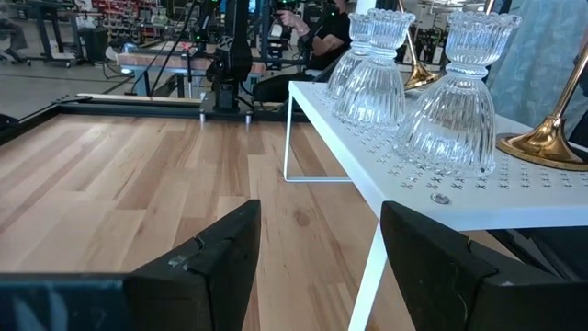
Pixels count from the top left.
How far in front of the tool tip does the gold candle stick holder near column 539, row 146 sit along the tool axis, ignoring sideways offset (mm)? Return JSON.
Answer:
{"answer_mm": 120}
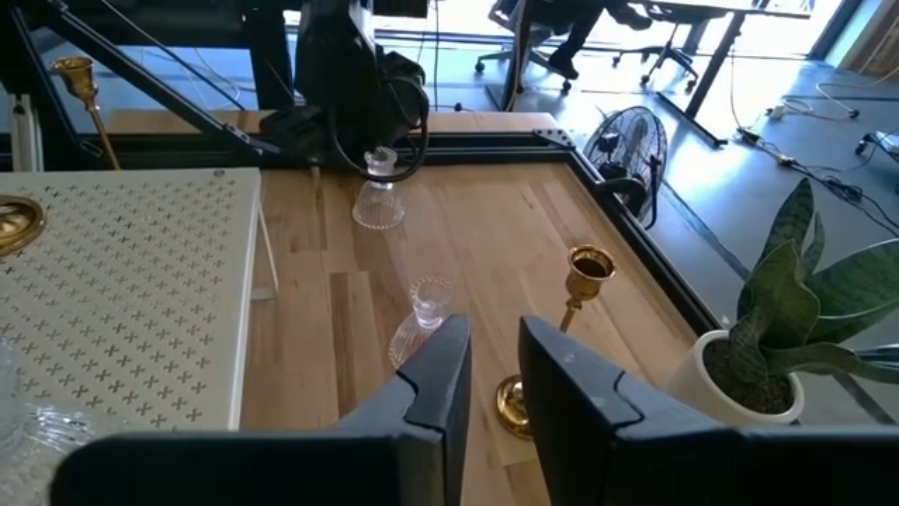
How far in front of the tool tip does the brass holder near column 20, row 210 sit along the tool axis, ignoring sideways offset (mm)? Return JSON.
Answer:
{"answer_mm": 211}
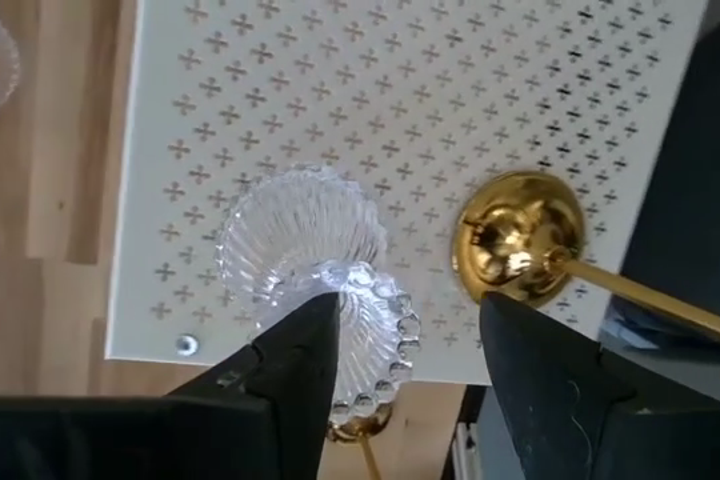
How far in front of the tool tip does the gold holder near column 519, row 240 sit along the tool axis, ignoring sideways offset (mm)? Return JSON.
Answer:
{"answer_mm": 84}
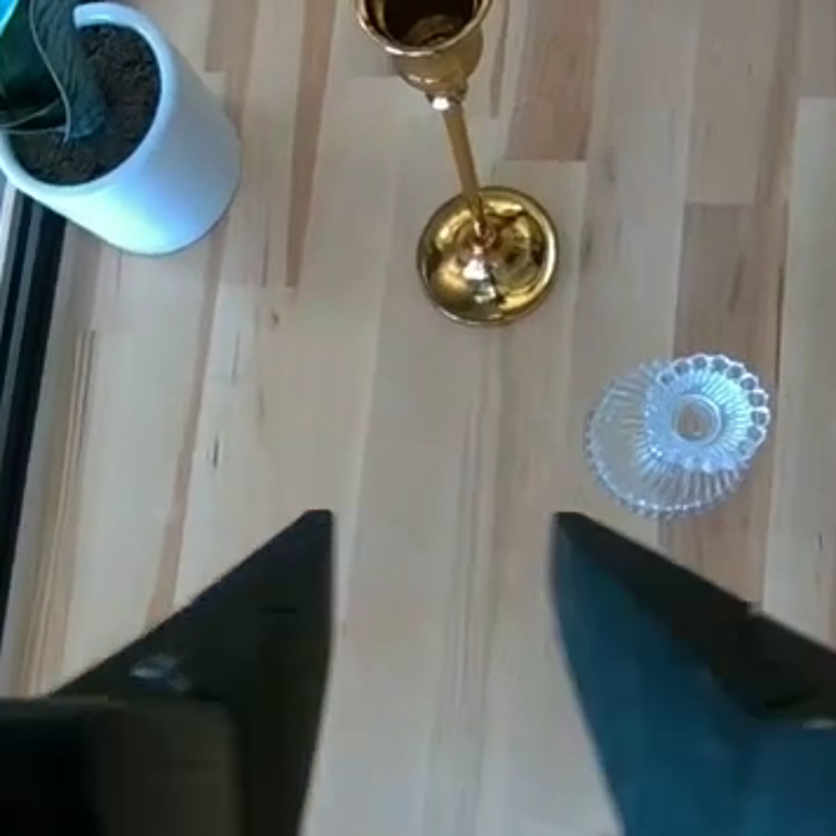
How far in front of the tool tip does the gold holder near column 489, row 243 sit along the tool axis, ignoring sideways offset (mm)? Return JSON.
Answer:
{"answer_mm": 261}
